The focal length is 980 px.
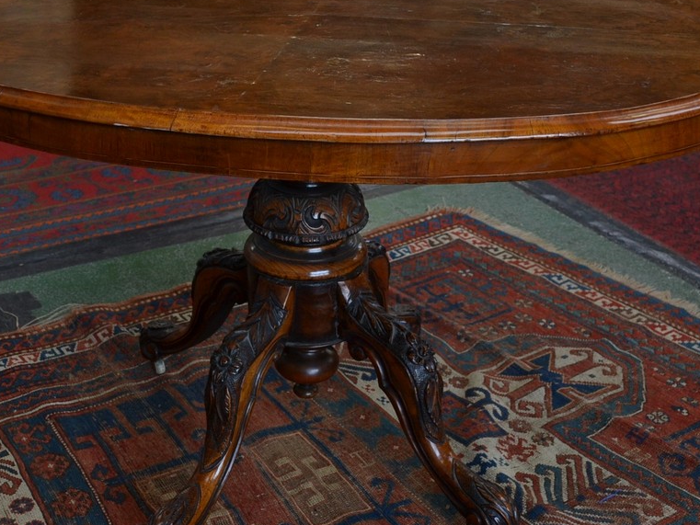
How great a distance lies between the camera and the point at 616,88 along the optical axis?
102 cm

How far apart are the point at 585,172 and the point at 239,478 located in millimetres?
756

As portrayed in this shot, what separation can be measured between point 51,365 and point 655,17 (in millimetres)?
1143

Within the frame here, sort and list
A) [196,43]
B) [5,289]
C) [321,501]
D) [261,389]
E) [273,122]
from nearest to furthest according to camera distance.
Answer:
[273,122] → [196,43] → [321,501] → [261,389] → [5,289]

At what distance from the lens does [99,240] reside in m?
2.20

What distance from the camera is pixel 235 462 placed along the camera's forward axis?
4.45ft

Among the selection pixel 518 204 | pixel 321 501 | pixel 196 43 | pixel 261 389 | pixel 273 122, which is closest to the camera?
pixel 273 122

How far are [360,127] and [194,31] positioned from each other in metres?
0.41

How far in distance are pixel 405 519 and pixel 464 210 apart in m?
1.10

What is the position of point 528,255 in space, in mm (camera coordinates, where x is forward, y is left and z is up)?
(2150, -391, 16)

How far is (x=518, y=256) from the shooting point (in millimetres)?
2142

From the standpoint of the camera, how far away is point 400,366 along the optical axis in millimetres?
1346

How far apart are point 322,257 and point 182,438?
0.42 m

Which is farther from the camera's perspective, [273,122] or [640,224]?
[640,224]

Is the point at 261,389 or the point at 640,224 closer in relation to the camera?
the point at 261,389

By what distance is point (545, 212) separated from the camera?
2.38m

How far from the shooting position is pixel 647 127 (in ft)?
3.15

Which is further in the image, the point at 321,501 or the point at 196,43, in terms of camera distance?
the point at 321,501

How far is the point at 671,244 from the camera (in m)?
2.23

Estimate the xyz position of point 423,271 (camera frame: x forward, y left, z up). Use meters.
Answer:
(2.06, -0.15, -0.02)

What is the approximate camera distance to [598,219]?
2.36 metres

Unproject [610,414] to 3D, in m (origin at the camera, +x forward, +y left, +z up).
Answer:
(1.63, -0.43, -0.25)

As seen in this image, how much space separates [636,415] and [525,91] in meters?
0.80
